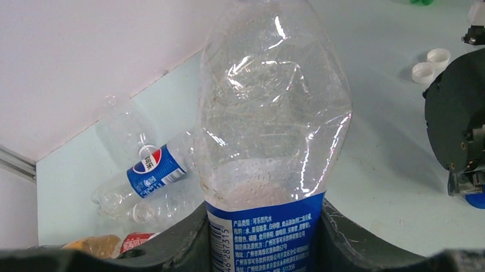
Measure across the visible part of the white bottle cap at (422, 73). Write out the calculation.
Physical size ≈ 3.1 cm
Opposite edges: (412, 73), (434, 73)
Apparent size = 434 − 412 = 22 px
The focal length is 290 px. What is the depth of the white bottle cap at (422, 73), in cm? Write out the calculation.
Distance from the camera = focal length × physical size / apparent size = 290 × 3.1 / 22 = 40.9 cm
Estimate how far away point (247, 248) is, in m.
0.095
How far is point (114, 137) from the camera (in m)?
0.572
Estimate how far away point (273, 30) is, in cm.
9.3
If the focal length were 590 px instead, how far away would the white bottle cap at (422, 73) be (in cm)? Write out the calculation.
Distance from the camera = focal length × physical size / apparent size = 590 × 3.1 / 22 = 83.1 cm
